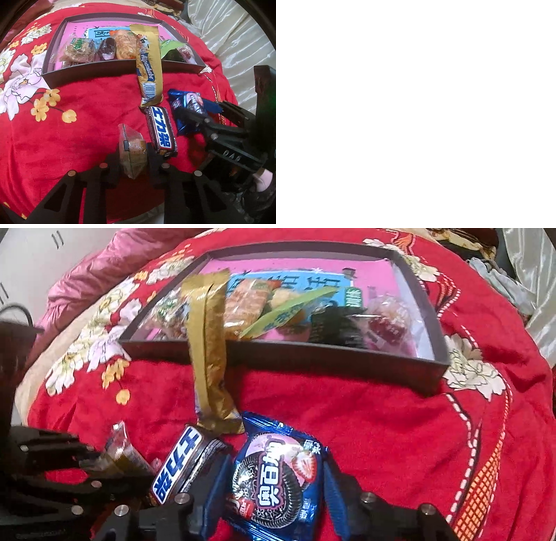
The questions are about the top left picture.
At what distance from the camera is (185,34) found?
0.290m

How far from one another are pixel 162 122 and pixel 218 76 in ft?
1.043

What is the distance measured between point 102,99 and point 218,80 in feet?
1.141

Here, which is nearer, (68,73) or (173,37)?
(68,73)

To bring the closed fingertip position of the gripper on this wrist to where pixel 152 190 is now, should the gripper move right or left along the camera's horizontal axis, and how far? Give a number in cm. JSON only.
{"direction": "right", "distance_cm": 2.2}

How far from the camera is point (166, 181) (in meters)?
0.064

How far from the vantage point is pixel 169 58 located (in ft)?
0.531

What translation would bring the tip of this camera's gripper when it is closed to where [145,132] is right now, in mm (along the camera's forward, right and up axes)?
(0, 12, 17)

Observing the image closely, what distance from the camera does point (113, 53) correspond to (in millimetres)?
129

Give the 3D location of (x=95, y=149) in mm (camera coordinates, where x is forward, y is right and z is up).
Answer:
(105, -43, -34)

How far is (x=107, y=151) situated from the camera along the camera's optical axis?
10.9 centimetres

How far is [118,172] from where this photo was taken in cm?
7.2

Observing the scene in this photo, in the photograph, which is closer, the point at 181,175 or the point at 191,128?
the point at 181,175

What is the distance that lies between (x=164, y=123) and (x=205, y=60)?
0.328m

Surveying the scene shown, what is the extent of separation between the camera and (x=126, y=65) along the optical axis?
123 mm

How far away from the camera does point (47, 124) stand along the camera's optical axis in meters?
0.090

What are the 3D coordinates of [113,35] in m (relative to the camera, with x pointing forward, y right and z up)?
(0.146, -0.040, 0.150)

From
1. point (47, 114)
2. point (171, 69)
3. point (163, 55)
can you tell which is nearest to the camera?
point (47, 114)

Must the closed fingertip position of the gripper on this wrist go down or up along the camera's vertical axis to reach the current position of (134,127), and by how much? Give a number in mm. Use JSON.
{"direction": "up", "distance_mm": 23}

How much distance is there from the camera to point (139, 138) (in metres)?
0.102

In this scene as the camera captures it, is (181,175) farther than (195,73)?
No

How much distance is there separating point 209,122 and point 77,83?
6.31 inches

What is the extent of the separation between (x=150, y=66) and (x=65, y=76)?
0.101 m

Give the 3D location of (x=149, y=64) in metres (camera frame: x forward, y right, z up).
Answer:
(0.110, 0.016, 0.061)

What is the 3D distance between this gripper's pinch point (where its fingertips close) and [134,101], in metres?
0.056

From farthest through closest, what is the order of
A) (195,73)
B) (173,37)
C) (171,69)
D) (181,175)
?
(173,37)
(195,73)
(171,69)
(181,175)

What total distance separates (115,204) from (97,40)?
0.225 m
